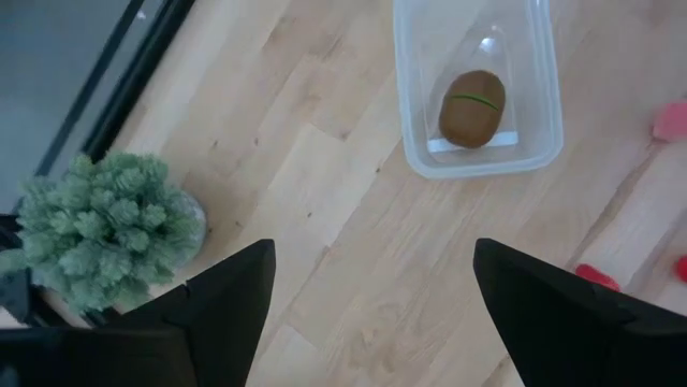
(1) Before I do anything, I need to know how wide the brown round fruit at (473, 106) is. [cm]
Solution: 5 centimetres wide.
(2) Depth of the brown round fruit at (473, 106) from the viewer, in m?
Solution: That's 0.29 metres.
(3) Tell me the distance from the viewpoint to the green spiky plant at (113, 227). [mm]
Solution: Approximately 280 millimetres.
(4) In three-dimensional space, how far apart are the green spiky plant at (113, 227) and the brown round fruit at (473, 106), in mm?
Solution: roughly 311 millimetres
